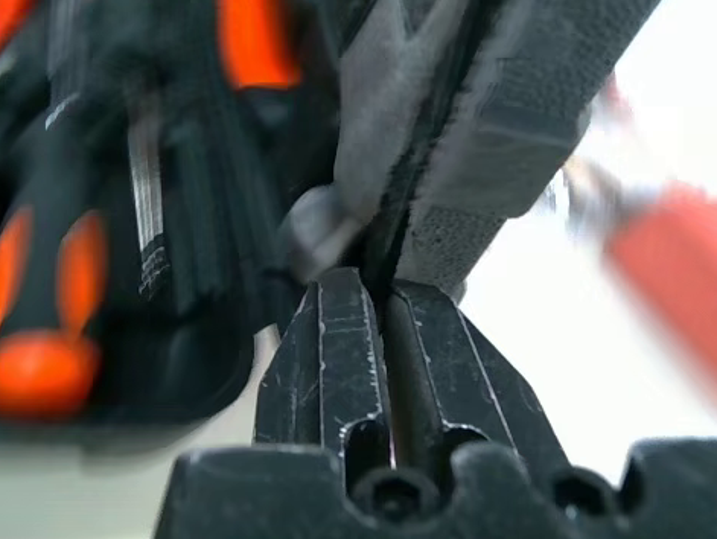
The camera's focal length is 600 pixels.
Looking at this photo, what's the depth of the point at (41, 312)? Approximately 11.5 cm.
camera-to-point at (653, 226) minus camera-to-point at (524, 387)? Approximately 25.9 cm.
Estimate, in the real 3D scene, the distance from the point at (396, 79) to the point at (530, 175). Approximately 2.5 cm.
